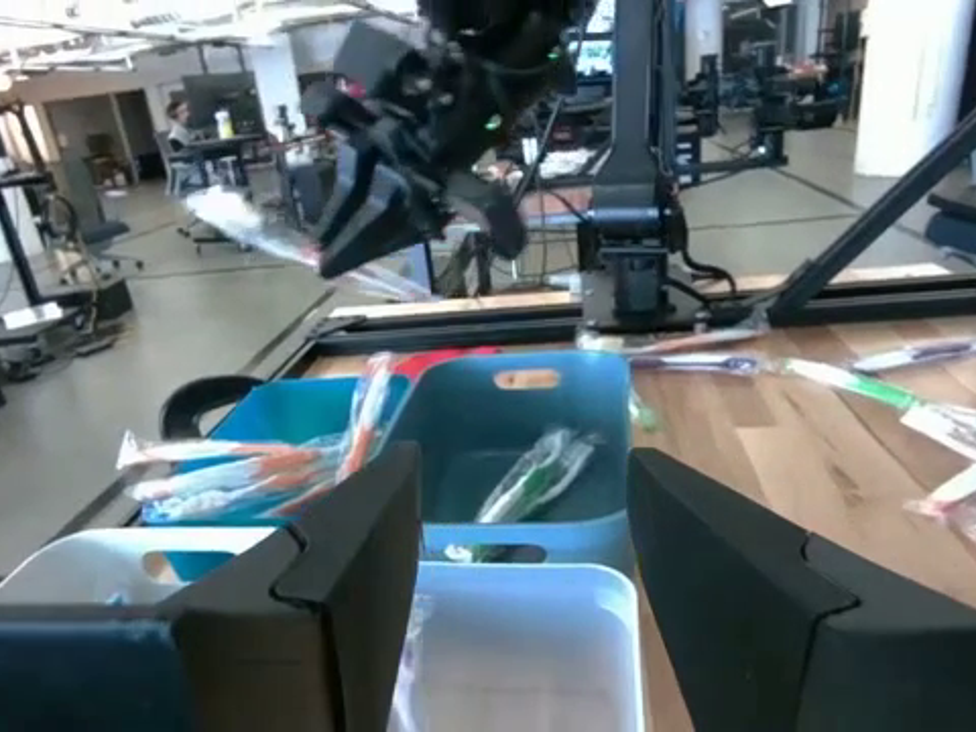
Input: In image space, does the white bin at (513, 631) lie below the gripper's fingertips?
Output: Yes.
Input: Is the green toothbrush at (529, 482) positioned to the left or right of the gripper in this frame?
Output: Right.
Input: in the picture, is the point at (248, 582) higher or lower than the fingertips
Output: Lower.
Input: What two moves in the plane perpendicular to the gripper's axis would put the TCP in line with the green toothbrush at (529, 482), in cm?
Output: Right by 2.8cm and down by 15.6cm.
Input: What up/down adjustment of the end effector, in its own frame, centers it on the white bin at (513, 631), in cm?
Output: Down by 15.8cm.
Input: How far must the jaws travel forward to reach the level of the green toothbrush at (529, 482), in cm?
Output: 27.6cm.
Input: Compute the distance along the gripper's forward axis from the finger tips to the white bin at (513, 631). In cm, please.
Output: 14.5cm.
